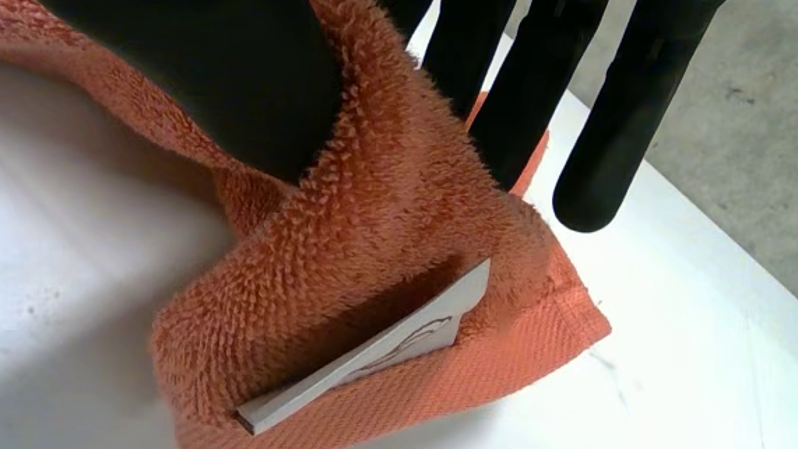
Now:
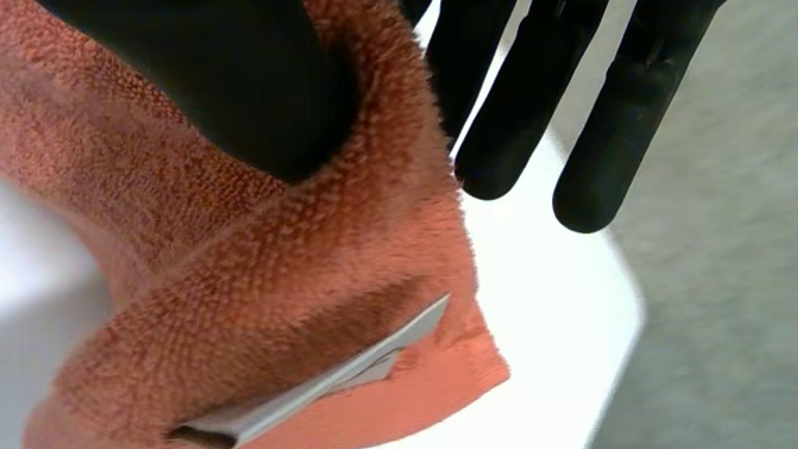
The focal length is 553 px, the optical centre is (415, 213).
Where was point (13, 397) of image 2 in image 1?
out of view
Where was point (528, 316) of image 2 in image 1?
[744, 370]
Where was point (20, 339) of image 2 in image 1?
out of view
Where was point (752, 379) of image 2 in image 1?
out of view
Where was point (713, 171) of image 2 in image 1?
out of view
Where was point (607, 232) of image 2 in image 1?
[736, 242]
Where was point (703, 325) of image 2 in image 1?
out of view
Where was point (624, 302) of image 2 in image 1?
out of view
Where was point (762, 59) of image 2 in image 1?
out of view
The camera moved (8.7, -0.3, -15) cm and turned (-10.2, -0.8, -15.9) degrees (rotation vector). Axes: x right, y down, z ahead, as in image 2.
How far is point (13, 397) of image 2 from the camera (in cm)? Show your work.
Same point in image 1: out of view, so can't triangulate
Estimated depth ≈ 23.9 cm
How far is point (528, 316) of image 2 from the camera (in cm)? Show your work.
Same point in image 1: (744, 370)
Lens distortion: small
Without the rotation = (744, 370) rotated by (10.2, 0.8, 15.9) degrees = (698, 350)
Shift in x = 698 - 528 = 170 px
Pixels from centre = 698 - 415 = 283 px
Depth = (focal length · move right - pixels from centre · move ahead) / shift = (553 · 8.7 - 283 · (-15)) / 170 = (4811.1 - (-4245)) / 170 = 9056.1 / 170 = 53.3 cm
